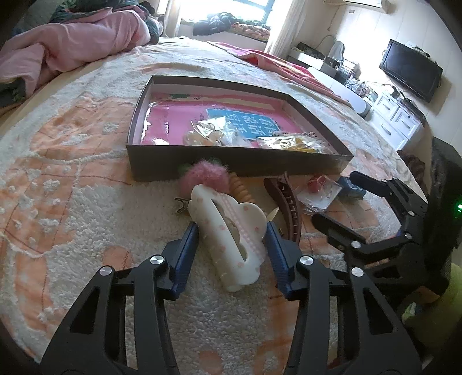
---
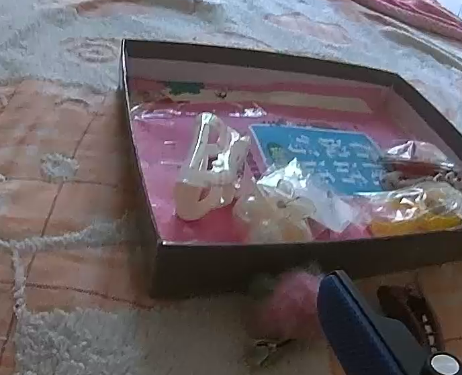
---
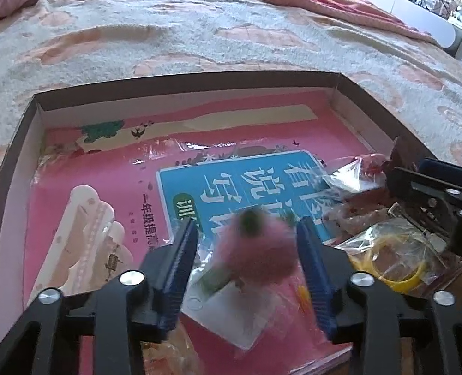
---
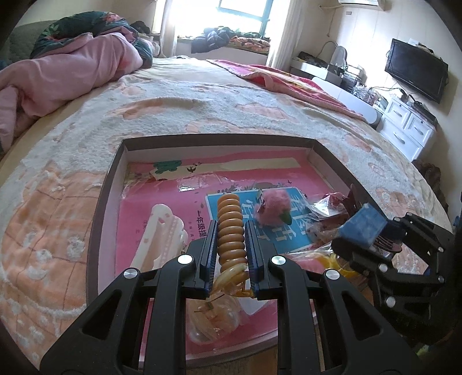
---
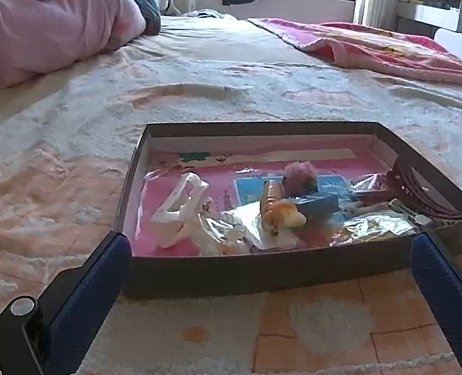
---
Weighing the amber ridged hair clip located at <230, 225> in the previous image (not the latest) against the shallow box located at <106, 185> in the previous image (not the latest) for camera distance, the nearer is the amber ridged hair clip.
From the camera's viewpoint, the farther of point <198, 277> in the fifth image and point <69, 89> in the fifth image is point <69, 89> in the fifth image.
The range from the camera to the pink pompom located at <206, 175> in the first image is 12.7 centimetres.
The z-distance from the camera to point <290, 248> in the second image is 18.8 centimetres.
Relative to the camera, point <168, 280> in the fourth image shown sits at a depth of 6.3 centimetres.
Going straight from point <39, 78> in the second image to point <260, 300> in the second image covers 26.1 centimetres.
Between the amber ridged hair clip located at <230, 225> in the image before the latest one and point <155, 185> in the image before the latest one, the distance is 11.5 centimetres.
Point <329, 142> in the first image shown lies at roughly 27.4 centimetres from the camera.
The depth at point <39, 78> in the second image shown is 31.3 centimetres.
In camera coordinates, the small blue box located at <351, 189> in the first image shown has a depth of 19.2 centimetres.
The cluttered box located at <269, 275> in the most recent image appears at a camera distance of 22.4 centimetres.
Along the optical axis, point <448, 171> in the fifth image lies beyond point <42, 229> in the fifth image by 11.8 centimetres.
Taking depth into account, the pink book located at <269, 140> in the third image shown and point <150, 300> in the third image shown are 18.1 centimetres apart.
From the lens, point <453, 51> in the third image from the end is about 116.6 centimetres away.
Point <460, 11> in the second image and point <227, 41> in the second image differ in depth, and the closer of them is point <227, 41> in the second image.
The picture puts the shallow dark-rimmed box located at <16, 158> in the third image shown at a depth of 14.6 centimetres.
